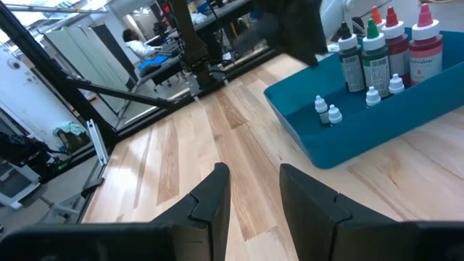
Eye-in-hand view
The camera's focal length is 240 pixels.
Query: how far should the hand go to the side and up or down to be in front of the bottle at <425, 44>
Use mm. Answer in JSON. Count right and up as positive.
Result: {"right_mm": 237, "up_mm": 56}
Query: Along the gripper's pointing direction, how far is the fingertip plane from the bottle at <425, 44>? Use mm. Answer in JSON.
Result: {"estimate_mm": 222}
